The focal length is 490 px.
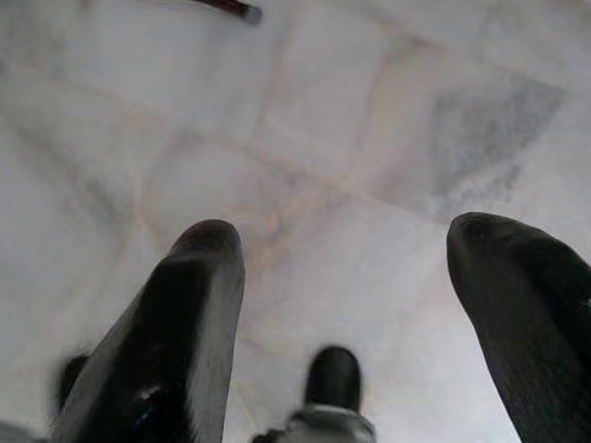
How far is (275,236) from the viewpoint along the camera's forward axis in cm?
67.1

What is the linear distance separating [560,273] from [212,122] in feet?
2.224

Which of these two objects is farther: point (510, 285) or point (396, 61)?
point (396, 61)

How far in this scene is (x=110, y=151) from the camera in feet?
2.364

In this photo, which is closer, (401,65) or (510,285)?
(510,285)

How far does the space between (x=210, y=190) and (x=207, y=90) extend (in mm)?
156

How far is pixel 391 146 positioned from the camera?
67.8cm

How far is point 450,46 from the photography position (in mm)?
697

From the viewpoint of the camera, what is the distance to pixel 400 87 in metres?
0.692

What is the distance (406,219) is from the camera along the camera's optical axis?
2.167ft

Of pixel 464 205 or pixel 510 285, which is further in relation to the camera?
pixel 464 205

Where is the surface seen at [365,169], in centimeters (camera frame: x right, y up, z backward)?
(9.7, 7.2, -67.6)

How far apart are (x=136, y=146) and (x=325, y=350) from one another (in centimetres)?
40.0

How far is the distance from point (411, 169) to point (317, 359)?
28.6 centimetres

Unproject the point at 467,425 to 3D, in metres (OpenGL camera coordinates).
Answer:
(0.214, -0.254, -0.613)

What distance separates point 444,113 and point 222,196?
33.6 centimetres

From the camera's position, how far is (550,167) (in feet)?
2.149

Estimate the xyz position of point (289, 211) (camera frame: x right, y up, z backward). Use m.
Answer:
(-0.009, 0.014, -0.675)

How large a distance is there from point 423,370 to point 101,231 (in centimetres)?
47.8

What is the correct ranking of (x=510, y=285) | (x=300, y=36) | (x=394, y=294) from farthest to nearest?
(x=300, y=36), (x=394, y=294), (x=510, y=285)

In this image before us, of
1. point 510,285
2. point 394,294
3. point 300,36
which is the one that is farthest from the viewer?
point 300,36

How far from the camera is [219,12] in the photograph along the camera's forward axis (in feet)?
2.469

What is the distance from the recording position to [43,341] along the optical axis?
67.1 cm
